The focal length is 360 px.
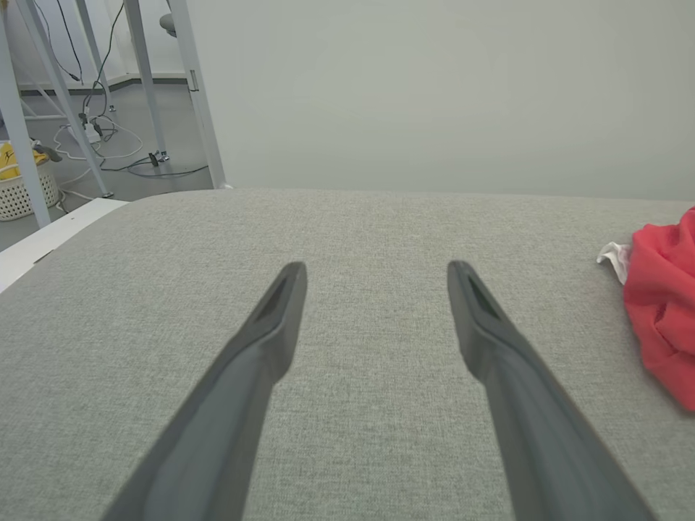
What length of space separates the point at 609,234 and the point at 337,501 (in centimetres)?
33.5

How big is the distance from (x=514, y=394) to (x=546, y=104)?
0.630 metres

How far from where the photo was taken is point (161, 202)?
0.429m

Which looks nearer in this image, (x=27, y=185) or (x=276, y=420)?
(x=276, y=420)

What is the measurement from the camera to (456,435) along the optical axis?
0.185 meters

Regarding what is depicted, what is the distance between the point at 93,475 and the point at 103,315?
0.401 ft

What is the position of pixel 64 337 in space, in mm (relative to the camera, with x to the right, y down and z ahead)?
(-198, 54, 250)

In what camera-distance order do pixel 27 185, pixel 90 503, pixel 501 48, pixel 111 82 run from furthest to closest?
pixel 111 82 > pixel 27 185 > pixel 501 48 > pixel 90 503

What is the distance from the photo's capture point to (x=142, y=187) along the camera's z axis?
131.2 cm

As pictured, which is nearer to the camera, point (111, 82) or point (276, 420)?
point (276, 420)

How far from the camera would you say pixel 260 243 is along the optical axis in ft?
1.075

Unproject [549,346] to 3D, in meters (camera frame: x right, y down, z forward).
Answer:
(0.131, 0.056, 0.223)

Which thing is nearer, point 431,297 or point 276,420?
point 276,420

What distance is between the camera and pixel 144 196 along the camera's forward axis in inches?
49.26

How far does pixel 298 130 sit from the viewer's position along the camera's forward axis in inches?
24.92

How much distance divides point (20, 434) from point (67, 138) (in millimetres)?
2091

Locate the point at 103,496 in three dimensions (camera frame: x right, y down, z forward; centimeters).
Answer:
(-11.7, 11.3, 17.1)

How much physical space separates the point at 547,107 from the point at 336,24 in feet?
1.192

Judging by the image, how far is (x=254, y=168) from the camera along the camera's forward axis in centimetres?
69.4

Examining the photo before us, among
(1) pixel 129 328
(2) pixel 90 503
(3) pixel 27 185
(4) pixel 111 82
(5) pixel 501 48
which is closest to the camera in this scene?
(2) pixel 90 503

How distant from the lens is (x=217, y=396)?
6.6 centimetres

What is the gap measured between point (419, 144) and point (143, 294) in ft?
1.648

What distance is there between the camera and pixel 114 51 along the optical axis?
247.7 cm
